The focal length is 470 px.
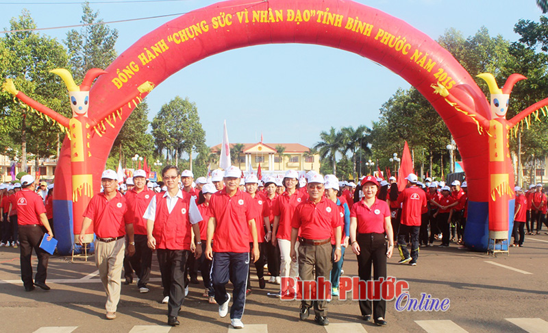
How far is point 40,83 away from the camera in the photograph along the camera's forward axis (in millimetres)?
32812

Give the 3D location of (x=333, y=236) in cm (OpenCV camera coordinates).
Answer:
(81, 96, 639)

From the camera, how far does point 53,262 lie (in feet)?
34.0

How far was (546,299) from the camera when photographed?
6.71 m

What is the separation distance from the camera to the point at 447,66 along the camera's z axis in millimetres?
11680

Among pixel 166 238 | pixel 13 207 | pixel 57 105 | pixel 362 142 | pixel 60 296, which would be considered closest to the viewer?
pixel 166 238

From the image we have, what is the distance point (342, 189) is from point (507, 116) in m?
19.6

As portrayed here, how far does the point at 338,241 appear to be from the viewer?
589 centimetres

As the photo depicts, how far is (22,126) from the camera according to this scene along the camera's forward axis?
30.3 meters

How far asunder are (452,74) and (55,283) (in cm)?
996

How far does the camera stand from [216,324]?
5.62 m

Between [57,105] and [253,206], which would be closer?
[253,206]

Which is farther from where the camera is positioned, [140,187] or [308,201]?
[140,187]

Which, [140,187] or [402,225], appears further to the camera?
[402,225]

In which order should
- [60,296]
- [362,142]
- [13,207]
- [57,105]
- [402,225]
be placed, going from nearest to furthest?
[60,296], [402,225], [13,207], [57,105], [362,142]

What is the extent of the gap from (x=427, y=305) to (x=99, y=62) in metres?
37.9

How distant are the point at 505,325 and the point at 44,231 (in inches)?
276

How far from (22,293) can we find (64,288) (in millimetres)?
603

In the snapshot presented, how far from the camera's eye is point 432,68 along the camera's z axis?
11.7 meters

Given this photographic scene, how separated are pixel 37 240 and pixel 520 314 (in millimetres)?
7199

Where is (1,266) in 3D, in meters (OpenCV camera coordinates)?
(-5.73, 2.11, 9.83)

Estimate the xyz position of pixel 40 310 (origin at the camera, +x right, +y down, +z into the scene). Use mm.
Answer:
(-3105, 1919, 6215)

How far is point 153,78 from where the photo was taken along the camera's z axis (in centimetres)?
1152
